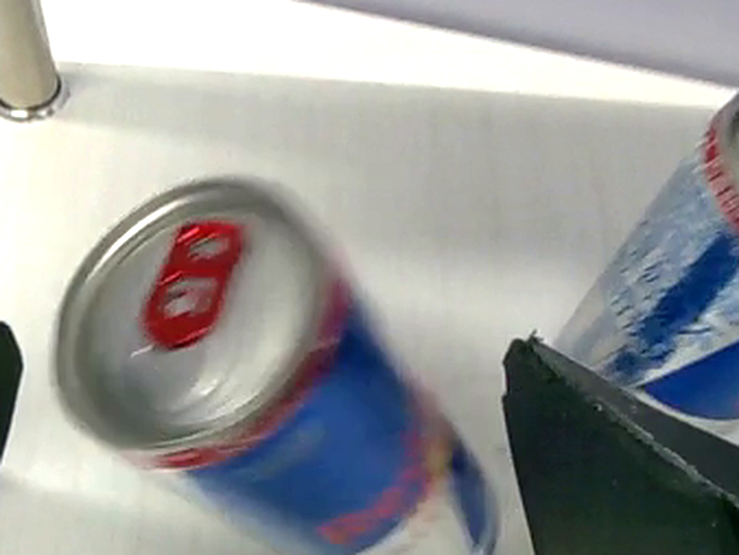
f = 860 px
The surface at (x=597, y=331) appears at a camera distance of 231 millimetres.
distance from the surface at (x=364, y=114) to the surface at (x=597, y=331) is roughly 147 millimetres
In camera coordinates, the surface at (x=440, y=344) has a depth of 291 millimetres.
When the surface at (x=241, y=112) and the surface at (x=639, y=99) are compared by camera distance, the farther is the surface at (x=639, y=99).
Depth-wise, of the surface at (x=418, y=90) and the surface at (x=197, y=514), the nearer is the surface at (x=197, y=514).
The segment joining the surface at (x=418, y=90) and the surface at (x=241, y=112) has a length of 73 millimetres.
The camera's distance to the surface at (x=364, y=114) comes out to 339 millimetres.
